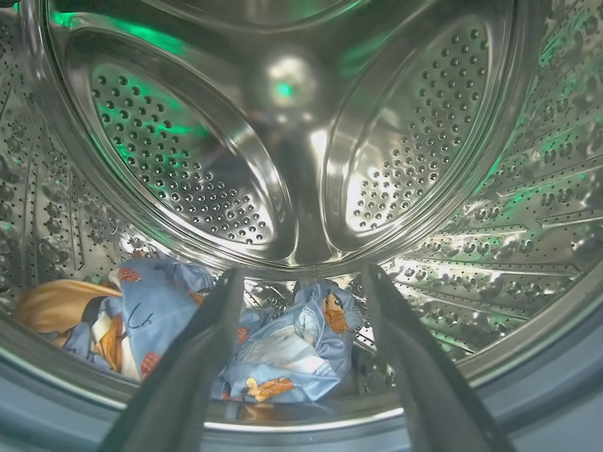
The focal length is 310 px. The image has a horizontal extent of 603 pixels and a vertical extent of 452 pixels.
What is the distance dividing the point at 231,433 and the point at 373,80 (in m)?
0.348

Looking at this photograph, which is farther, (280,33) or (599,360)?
(280,33)

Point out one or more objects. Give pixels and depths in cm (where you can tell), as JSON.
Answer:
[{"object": "clothes", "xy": [286, 344], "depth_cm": 22.4}, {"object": "steel drum", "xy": [299, 144]}]

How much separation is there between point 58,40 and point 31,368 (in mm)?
306

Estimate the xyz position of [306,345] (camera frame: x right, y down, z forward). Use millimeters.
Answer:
(4, 87, 221)

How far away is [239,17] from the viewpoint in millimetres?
300

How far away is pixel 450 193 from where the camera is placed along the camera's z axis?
15.24 inches

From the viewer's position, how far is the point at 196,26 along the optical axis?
30.7 centimetres

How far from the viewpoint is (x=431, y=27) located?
322 millimetres

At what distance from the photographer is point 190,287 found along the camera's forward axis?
27.3cm

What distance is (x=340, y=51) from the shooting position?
0.324 m

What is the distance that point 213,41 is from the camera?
316 millimetres

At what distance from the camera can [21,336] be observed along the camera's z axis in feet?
0.517

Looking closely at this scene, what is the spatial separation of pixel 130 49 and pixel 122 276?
23.6 centimetres

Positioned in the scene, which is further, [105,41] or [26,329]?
[105,41]

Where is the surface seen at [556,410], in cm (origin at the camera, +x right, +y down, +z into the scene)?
(10.9, 7.9, 12.1)

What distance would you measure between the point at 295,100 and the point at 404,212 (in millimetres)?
198

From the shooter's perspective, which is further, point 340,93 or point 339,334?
point 340,93
